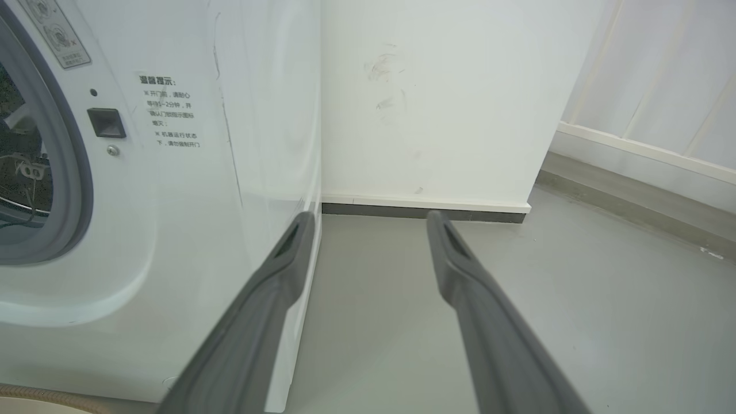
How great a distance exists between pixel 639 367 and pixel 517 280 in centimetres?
29.5

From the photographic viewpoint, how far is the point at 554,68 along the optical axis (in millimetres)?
740

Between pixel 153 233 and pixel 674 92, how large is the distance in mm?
1707

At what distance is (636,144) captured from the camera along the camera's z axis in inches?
47.31

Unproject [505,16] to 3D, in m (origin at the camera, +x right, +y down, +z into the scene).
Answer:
(0.336, -0.454, 0.679)

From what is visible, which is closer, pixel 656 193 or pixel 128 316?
pixel 128 316

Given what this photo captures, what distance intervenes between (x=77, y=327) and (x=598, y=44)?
173.9 centimetres

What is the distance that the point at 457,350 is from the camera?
0.58 metres

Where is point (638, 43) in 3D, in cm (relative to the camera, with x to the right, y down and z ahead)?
(107.9, -63.6, 107.0)

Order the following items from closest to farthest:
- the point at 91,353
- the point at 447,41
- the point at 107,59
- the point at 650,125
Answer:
the point at 107,59 → the point at 91,353 → the point at 447,41 → the point at 650,125

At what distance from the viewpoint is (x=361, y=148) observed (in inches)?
33.58

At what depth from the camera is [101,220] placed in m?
0.26

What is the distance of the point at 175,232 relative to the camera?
24.1 centimetres

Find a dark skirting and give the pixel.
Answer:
(424, 211)

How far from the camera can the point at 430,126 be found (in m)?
0.82

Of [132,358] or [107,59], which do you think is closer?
[107,59]

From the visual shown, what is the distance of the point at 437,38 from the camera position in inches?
27.72

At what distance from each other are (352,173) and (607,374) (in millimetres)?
774
